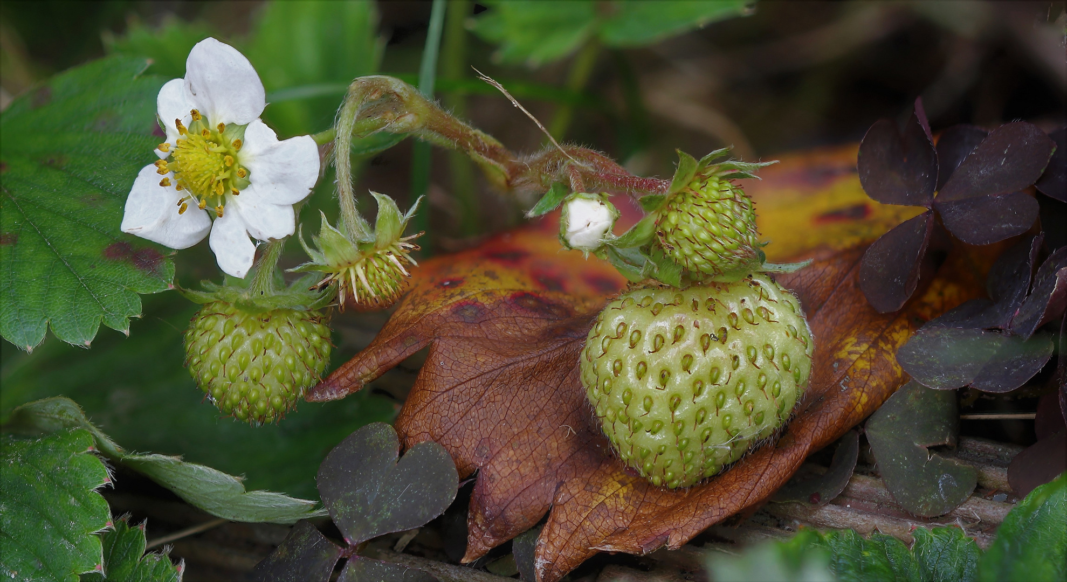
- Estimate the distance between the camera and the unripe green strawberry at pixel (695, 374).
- About 5.9 cm
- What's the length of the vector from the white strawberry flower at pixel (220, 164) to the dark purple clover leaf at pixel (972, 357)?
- About 4.9 cm
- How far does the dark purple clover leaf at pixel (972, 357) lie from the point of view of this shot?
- About 6.3 cm
